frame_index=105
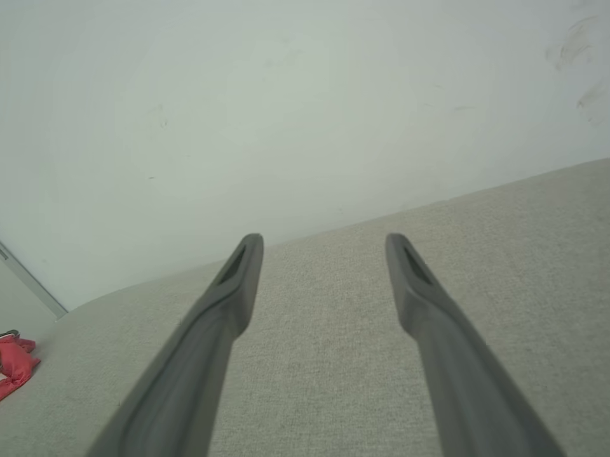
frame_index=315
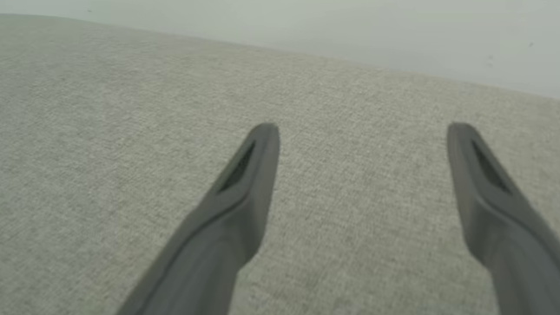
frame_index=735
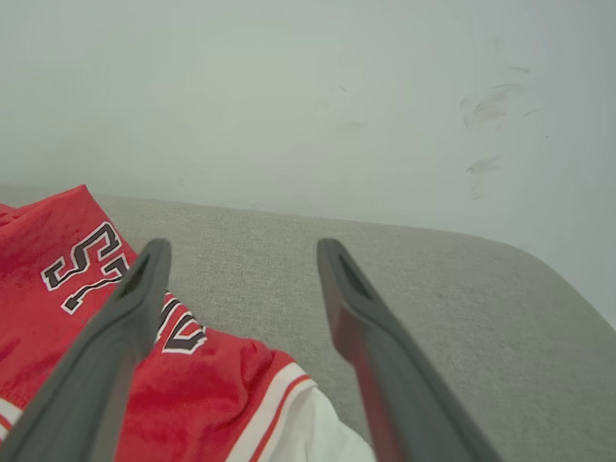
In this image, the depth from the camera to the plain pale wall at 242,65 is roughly 21.2 in.
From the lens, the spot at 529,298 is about 15.0 in away.
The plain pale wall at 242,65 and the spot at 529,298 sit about 18.1 in from each other.
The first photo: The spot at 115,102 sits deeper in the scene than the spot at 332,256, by 9.7 in.
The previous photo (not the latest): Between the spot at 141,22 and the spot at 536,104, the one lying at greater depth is the spot at 141,22.
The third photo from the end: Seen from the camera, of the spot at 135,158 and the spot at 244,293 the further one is the spot at 135,158.
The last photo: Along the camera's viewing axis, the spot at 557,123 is 23.8 in out.
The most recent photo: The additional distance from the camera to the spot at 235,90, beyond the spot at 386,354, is 18.9 in.
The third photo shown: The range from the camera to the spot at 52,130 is 22.3 in.
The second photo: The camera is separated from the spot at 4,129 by 10.1 in.
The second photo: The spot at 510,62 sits 16.4 in from the camera.
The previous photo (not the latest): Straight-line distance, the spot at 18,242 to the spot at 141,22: 23.4 in.
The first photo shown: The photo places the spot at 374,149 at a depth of 23.6 in.
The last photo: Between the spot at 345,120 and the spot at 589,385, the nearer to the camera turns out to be the spot at 589,385.
